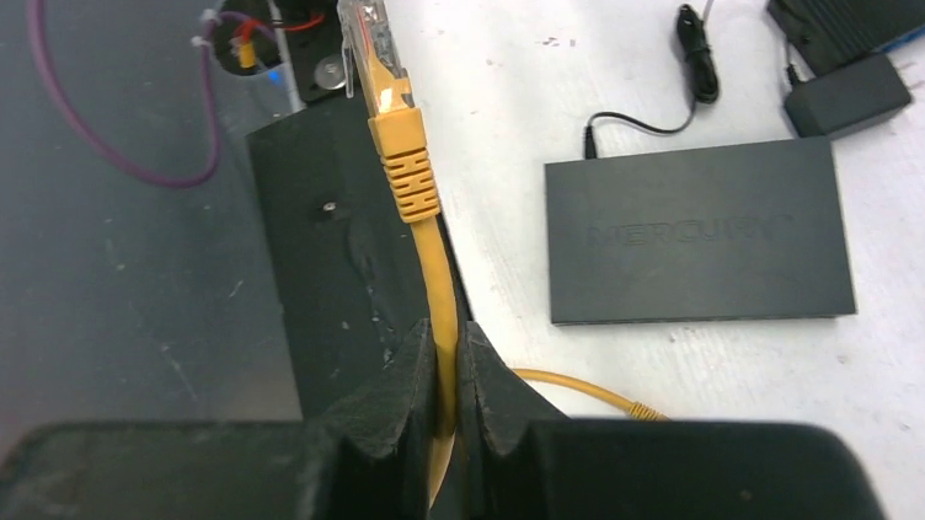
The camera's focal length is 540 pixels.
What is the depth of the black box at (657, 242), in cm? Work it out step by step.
Real size ≈ 15.6 cm
Opposite edges: (549, 253), (841, 225)
Apparent size = √((841 − 549)² + (253 − 225)²) = 293 px
Distance = focal length × real size ÷ apparent size = 540 × 15.6 ÷ 293 = 28.8 cm
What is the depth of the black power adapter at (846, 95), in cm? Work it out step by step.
Real size ≈ 3.6 cm
Opposite edges: (839, 69), (855, 130)
Apparent size = √((855 − 839)² + (130 − 69)²) = 63 px
Distance = focal length × real size ÷ apparent size = 540 × 3.6 ÷ 63 = 30.9 cm
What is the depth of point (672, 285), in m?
0.300
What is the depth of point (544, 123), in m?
0.364
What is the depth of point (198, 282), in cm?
41.4
